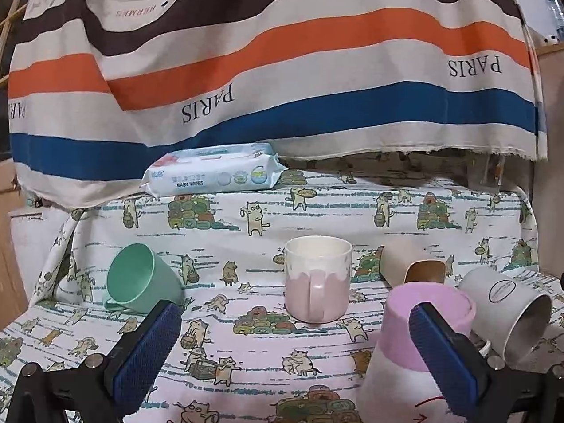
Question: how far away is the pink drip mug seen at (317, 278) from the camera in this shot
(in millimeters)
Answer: 288

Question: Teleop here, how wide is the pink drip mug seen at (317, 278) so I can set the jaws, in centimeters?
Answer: 7.9

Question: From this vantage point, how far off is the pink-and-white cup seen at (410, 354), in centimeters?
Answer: 14.0

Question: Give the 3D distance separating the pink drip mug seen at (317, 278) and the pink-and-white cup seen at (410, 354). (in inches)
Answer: 6.1

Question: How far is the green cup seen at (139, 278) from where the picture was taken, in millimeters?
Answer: 355

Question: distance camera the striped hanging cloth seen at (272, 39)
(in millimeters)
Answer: 388

